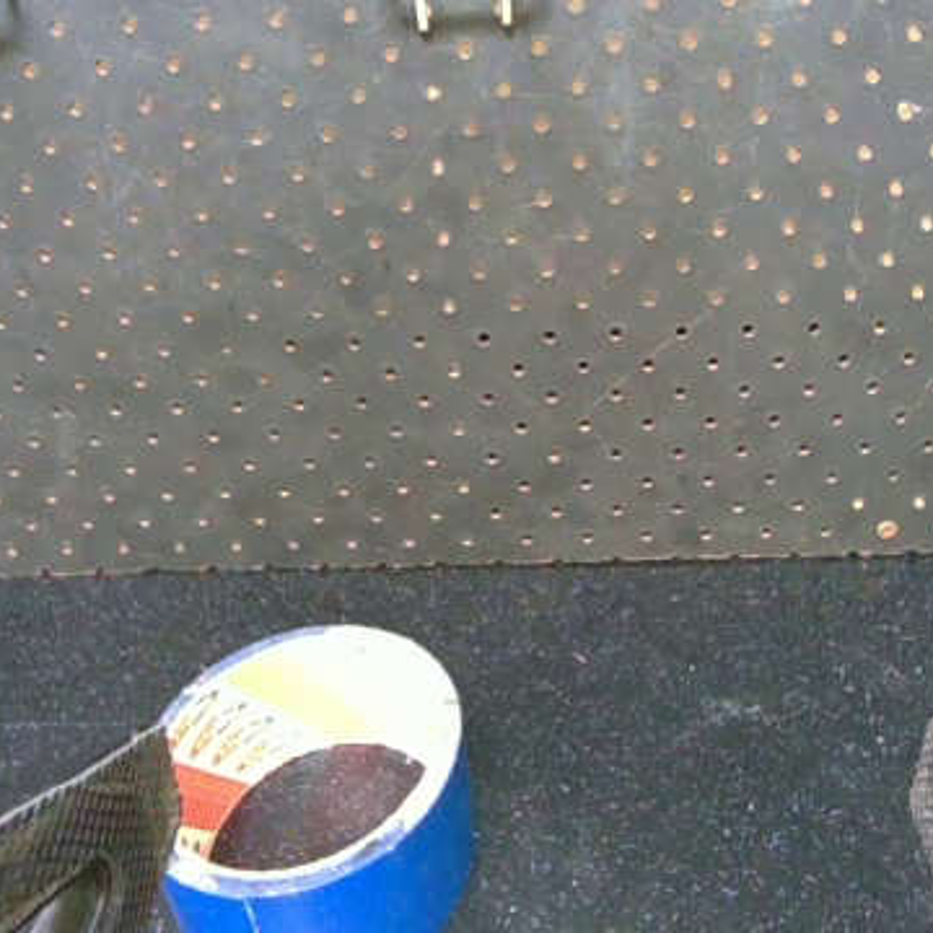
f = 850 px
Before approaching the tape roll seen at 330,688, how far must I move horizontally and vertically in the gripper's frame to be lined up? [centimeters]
Aligning the claw with the tape roll seen at 330,688 in the tool frame takes 7.4 centimeters to the left and 12.0 centimeters down.
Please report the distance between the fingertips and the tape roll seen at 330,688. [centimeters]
About 19.8 centimeters from the tape roll seen at 330,688.
